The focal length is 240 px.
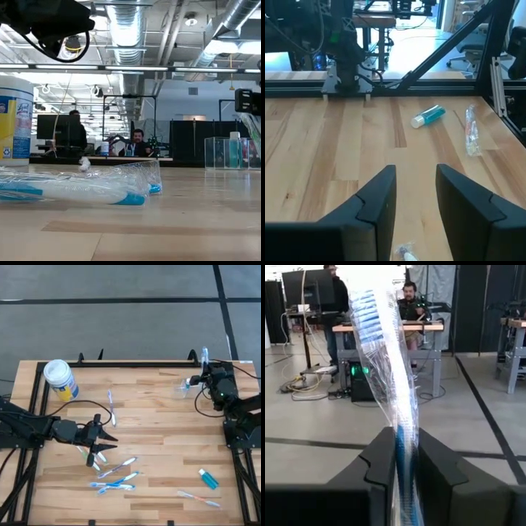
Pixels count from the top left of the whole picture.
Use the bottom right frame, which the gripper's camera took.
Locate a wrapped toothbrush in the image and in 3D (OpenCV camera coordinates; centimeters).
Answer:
(384, 351), at (-0.5, -1.8, 9.8)

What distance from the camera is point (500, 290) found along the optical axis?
14.678 feet

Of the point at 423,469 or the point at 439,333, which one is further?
the point at 439,333

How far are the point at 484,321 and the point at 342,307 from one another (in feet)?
9.565

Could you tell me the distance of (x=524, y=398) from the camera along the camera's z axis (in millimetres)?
2906

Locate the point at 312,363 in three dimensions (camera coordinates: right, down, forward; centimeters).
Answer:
(-145.1, -56.3, 402.7)

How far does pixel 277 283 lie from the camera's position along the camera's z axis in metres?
5.466

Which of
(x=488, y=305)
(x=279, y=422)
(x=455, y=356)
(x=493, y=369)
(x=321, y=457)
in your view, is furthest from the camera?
(x=455, y=356)

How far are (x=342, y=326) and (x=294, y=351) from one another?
10.396 feet

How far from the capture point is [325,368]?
3587mm

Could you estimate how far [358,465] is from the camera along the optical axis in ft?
0.224

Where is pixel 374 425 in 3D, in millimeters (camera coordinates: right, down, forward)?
(-205, 292, 2290)

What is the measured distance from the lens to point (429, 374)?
3.348 metres

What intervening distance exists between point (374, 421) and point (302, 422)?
72.9cm

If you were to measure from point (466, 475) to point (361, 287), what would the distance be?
8.0 cm

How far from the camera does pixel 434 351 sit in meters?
2.754

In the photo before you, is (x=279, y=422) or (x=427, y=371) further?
(x=427, y=371)

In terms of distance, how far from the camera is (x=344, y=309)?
3101 millimetres
